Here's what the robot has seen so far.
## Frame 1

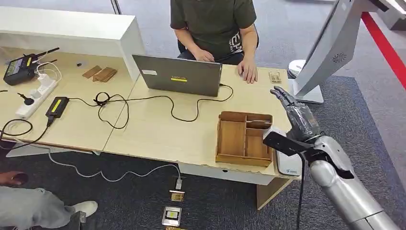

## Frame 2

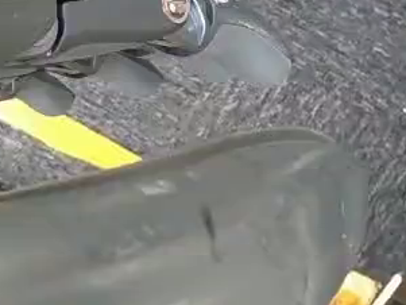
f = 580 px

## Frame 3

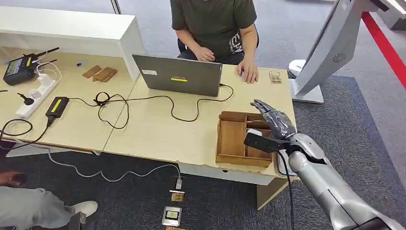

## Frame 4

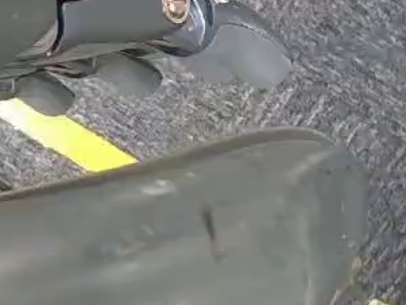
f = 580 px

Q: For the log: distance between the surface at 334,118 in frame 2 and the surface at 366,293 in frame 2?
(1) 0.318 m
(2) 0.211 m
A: 2
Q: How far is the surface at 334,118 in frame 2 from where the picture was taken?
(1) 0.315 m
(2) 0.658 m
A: 2
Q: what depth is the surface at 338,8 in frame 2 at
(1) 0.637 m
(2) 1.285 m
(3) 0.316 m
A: 1
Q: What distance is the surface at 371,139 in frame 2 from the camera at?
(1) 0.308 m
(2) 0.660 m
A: 2
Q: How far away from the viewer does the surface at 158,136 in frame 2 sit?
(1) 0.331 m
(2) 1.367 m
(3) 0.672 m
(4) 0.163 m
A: 3
